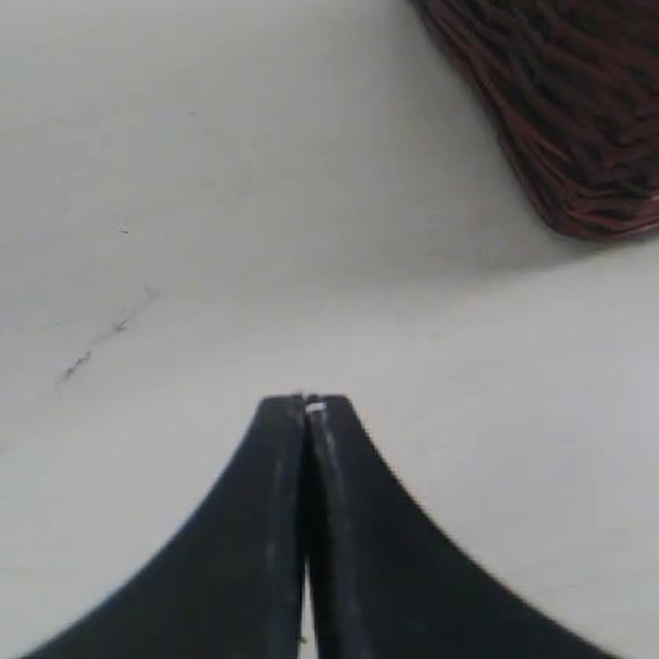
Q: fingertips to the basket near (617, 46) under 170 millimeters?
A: no
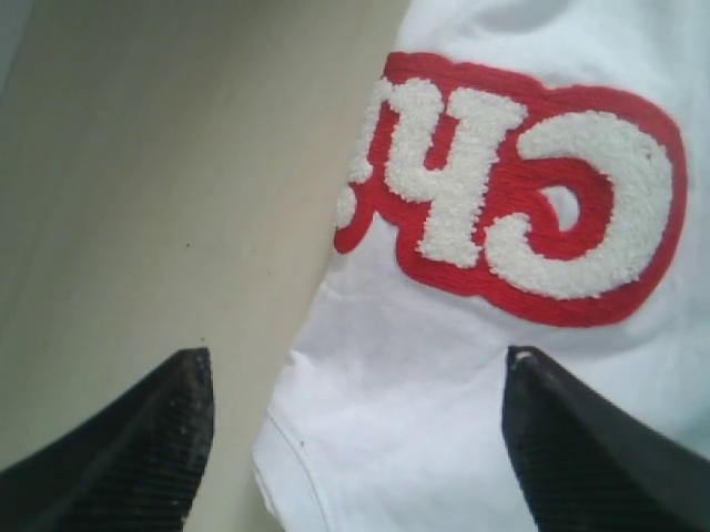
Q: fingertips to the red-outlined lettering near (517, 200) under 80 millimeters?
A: no
